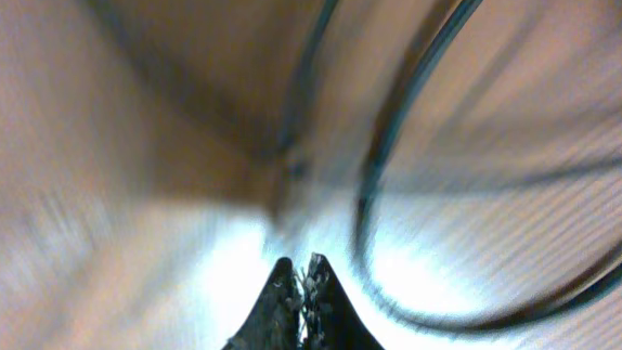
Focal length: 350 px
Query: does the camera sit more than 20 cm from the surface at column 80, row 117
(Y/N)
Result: N
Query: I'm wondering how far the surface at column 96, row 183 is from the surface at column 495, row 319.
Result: About 14.8 cm
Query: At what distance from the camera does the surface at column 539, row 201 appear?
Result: About 12.3 cm
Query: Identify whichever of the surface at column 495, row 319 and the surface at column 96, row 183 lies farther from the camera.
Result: The surface at column 495, row 319
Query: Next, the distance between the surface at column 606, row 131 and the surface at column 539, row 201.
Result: About 3.0 cm
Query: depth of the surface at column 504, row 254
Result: About 12.7 cm
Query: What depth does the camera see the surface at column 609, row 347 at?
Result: About 14.3 cm
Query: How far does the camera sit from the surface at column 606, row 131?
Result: About 11.8 cm
